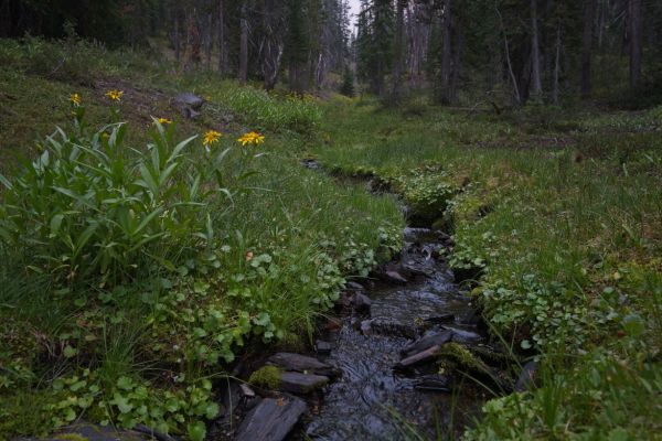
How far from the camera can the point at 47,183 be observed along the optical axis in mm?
2715

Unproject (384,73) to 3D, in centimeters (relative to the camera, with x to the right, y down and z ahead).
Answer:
(664, -1829, 5256)

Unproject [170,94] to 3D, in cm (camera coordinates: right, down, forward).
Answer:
(-497, -391, 1311)

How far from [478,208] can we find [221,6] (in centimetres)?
2972

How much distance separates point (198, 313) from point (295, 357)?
73cm

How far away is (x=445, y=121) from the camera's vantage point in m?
17.6

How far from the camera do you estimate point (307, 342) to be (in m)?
3.27

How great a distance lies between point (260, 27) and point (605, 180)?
29.0 m

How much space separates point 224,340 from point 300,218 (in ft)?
6.15

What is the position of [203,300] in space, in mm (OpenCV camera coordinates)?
(-884, 555, 2936)

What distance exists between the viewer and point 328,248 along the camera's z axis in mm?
4320

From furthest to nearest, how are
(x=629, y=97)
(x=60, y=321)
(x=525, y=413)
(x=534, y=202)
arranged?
1. (x=629, y=97)
2. (x=534, y=202)
3. (x=60, y=321)
4. (x=525, y=413)

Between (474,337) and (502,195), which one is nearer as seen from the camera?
(474,337)

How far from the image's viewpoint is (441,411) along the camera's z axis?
267 centimetres

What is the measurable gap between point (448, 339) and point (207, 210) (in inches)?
85.8

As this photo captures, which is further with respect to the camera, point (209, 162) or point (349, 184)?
point (349, 184)

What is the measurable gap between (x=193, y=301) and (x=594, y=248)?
3128mm

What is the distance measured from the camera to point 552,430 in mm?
1689

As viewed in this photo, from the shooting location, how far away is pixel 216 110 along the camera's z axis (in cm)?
1324

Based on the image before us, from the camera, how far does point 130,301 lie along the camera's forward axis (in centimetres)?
264

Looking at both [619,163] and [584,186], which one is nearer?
[584,186]

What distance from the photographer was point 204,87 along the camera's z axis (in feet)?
54.4

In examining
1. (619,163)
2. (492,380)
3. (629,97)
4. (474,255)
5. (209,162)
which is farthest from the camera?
(629,97)
